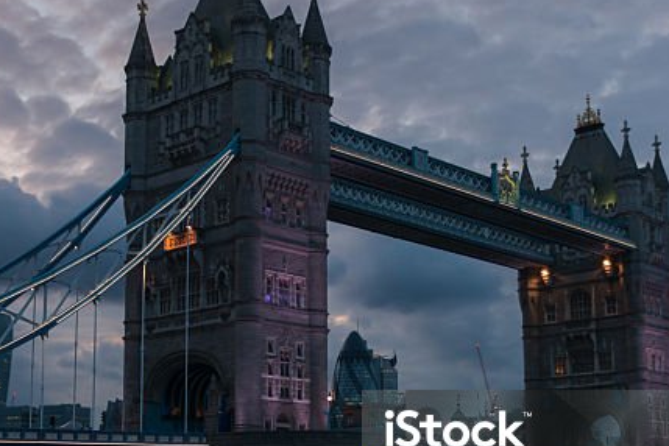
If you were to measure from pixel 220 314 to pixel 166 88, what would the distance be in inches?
514

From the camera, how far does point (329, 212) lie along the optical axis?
7076 centimetres

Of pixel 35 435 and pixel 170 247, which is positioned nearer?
pixel 35 435

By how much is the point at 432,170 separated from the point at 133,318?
2027 cm

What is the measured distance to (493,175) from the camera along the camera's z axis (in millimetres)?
78987

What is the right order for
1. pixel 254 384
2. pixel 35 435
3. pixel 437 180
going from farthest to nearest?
1. pixel 437 180
2. pixel 254 384
3. pixel 35 435

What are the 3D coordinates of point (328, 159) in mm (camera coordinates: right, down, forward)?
(-370, -3291, 64415)

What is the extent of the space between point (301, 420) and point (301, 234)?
9.35 meters

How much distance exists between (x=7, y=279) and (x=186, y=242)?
9.40 meters

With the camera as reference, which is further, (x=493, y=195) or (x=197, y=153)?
(x=493, y=195)

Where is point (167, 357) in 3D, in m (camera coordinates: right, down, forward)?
(-8.61, 6.97, 62.52)

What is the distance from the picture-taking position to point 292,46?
63.7m

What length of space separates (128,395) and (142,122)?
1454 centimetres

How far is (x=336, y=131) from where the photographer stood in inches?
2618

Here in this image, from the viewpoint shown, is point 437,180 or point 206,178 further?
point 437,180

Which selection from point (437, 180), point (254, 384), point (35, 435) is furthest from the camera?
point (437, 180)

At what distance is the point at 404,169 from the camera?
7087 cm

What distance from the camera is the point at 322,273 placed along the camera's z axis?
62.7 m

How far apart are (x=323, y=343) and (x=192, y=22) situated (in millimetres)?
18190

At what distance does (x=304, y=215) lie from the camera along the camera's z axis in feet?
206

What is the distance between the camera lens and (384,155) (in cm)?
6989

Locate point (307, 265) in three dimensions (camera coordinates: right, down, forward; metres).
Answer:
(-1.37, 2.18, 62.35)

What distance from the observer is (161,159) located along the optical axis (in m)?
63.8
